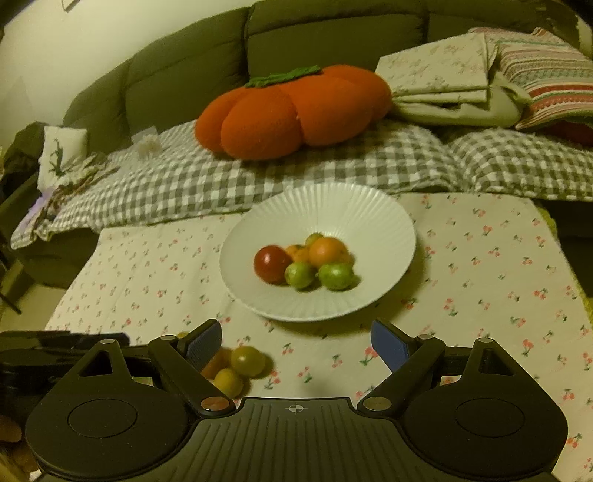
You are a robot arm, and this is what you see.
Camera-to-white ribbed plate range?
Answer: It's about 322 mm away.
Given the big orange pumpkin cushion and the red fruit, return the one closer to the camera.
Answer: The red fruit sits closer.
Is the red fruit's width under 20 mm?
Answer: No.
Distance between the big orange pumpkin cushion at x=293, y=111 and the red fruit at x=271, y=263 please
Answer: Looks like 231 mm.
